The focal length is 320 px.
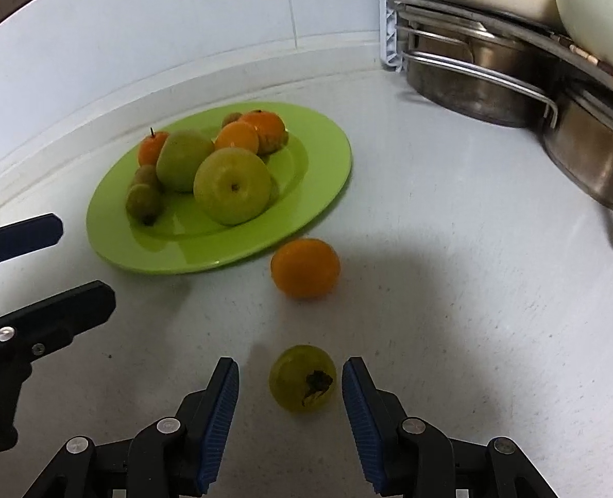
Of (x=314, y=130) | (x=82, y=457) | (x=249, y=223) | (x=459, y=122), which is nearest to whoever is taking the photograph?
(x=82, y=457)

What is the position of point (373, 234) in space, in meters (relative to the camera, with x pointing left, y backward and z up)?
(-0.042, -0.199, 0.009)

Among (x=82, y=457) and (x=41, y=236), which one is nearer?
(x=82, y=457)

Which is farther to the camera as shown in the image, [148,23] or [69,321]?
[148,23]

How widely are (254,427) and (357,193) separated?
0.168 meters

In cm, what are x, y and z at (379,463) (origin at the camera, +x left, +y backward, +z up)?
(-1.9, -6.5, -5.3)

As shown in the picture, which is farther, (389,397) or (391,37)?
(391,37)

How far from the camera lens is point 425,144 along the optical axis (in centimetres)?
26.8

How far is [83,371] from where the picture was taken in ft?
0.487

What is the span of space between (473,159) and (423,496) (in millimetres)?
275

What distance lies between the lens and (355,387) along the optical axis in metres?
0.096

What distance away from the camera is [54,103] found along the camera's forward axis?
0.287m

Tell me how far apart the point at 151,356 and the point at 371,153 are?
22.5 cm

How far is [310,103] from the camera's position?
340 mm

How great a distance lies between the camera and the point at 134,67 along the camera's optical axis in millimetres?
312

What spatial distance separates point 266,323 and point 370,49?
1.370 ft

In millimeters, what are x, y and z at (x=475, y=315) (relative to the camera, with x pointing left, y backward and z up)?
(-94, -156, -35)

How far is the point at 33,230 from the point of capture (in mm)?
124

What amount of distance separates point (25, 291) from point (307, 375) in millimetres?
260

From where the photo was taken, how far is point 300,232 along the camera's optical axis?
0.669 feet

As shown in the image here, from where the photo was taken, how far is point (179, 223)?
0.215 metres

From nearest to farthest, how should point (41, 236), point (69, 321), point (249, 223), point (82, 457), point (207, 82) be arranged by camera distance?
1. point (82, 457)
2. point (69, 321)
3. point (41, 236)
4. point (249, 223)
5. point (207, 82)

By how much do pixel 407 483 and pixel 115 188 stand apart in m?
0.290
